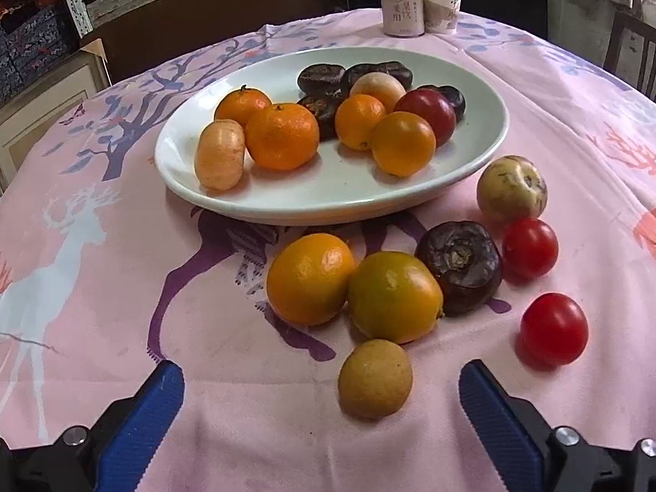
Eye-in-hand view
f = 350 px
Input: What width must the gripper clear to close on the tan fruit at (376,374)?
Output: Approximately 26 mm
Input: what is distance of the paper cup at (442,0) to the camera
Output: Approximately 376 mm
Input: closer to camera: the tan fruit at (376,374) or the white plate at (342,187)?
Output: The tan fruit
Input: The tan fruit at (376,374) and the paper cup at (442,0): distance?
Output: Approximately 538 mm
